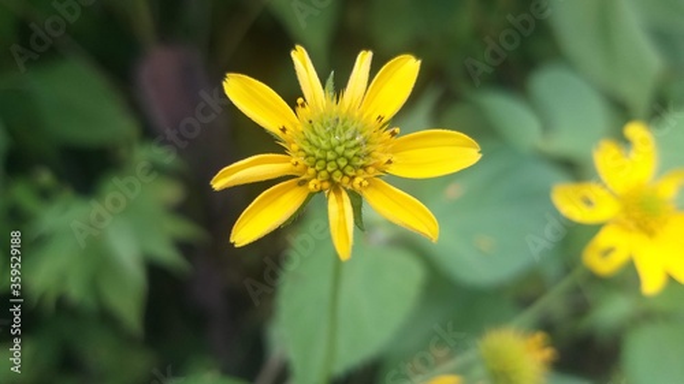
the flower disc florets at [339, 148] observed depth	0.192 meters
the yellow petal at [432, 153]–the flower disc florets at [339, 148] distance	0.016 meters
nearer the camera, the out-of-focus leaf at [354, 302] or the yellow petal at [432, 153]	the yellow petal
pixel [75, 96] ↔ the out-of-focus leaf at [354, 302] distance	0.084 meters
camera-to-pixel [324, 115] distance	0.195 meters
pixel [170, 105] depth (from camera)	0.269 meters
